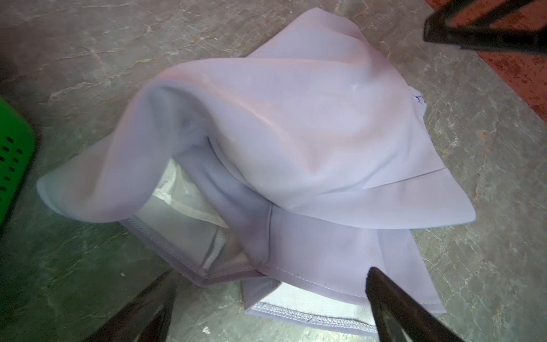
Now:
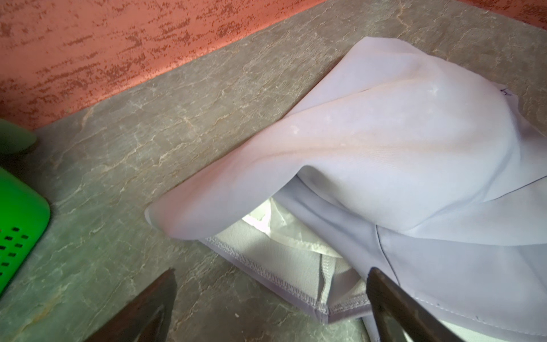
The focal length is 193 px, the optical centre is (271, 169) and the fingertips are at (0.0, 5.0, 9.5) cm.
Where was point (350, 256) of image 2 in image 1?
[239, 230]
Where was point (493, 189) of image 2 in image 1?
[371, 180]
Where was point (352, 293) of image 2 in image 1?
[232, 261]
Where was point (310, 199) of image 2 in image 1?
[215, 172]
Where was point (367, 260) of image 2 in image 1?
[252, 233]
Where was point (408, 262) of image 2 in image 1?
[287, 237]
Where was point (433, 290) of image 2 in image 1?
[298, 262]
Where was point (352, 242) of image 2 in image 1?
[244, 217]
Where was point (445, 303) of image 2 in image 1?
[304, 273]
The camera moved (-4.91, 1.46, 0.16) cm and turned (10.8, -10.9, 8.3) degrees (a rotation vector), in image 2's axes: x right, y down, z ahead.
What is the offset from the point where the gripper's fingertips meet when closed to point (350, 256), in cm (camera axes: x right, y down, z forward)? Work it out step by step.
Same point in image 1: (239, 230)
Lens distortion: small
With the camera's turn undone = (239, 230) rotated by (-10.8, 10.9, -8.3) degrees = (287, 274)
Disparity in x = 287 - 350 = -63 px
Pixels from centre = 287 - 271 = 16 px
Depth = (focal length * move right - pixels from centre * move ahead) / disparity = (193 * (-4.91) - 16 * 0.16) / (-63) = (-947.63 - 2.56) / (-63) = -950.19 / (-63) = 15.1 cm
Right of the camera ~ 6.2 cm
Down from the camera ~ 6.4 cm
Offset = (right, down, depth) - fingertips = (6.2, 6.4, 15.1) - (0.0, 5.0, 9.5) = (6.2, 1.4, 5.6) cm
Between the fingers? no
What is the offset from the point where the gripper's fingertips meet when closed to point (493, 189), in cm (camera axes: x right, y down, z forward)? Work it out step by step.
Same point in image 1: (371, 180)
Lens distortion: small
With the camera's turn undone = (371, 180) rotated by (-10.8, 10.9, -8.3) degrees = (430, 201)
Disparity in x = 430 - 493 = -63 px
Pixels from centre = 430 - 271 = 159 px
Depth = (focal length * move right - pixels from centre * move ahead) / disparity = (193 * (-4.91) - 159 * 0.16) / (-63) = (-947.63 - 25.44) / (-63) = -973.07 / (-63) = 15.4 cm
Right of the camera = (x - centre x) * depth / focal length = (493 - 271) * 15.4 / 193 = 17.7 cm
Down from the camera = (y - centre y) * depth / focal length = (189 - 169) * 15.4 / 193 = 1.6 cm
Offset = (right, down, depth) - fingertips = (17.7, 1.6, 15.4) - (0.0, 5.0, 9.5) = (17.7, -3.4, 5.9) cm
Between the fingers? no
